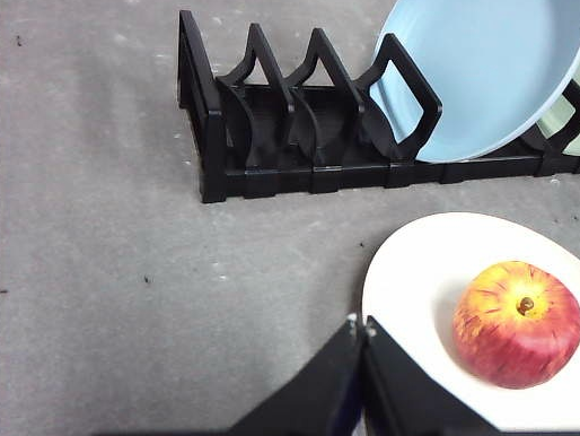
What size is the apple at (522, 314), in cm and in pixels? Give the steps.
True size ≈ 7.4 cm
Opposite edges: (489, 381), (544, 271)
Apparent size = √((544 − 489)² + (381 − 271)²) = 123 px
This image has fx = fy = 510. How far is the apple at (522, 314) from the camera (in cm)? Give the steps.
Depth = focal length × true size ÷ apparent size = 510 × 7.4 ÷ 123 = 30.7 cm
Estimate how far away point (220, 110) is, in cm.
31.3
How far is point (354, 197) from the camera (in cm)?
41.0
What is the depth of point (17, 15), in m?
0.443
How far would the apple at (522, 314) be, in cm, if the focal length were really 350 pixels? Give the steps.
Depth = focal length × true size ÷ apparent size = 350 × 7.4 ÷ 123 = 21.1 cm
